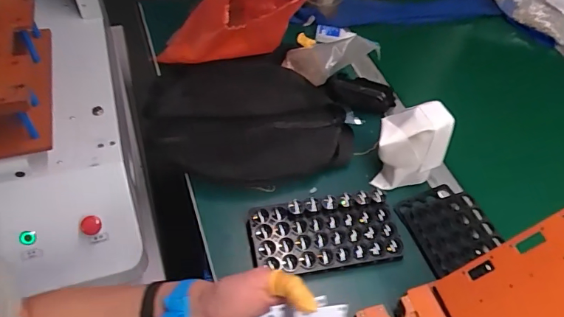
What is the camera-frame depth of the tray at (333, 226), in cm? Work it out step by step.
Edge pixels: (249, 244), (393, 222)
Actual size across the view ≈ 19.2 cm
Size in pixels = √((393 − 249)² + (244 − 222)²) = 146 px
Focal length ≈ 430 px
Depth = focal length × actual size ÷ size in pixels = 430 × 19.2 ÷ 146 = 56.5 cm
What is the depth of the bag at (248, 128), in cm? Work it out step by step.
Edge pixels: (148, 131), (352, 132)
Actual size across the view ≈ 32.3 cm
Size in pixels = √((352 − 148)² + (132 − 131)²) = 204 px
Depth = focal length × actual size ÷ size in pixels = 430 × 32.3 ÷ 204 = 68.1 cm
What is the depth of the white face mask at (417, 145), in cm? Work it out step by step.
Edge pixels: (412, 107), (412, 185)
Actual size across the view ≈ 11.2 cm
Size in pixels = 185 − 107 = 78 px
Depth = focal length × actual size ÷ size in pixels = 430 × 11.2 ÷ 78 = 61.7 cm
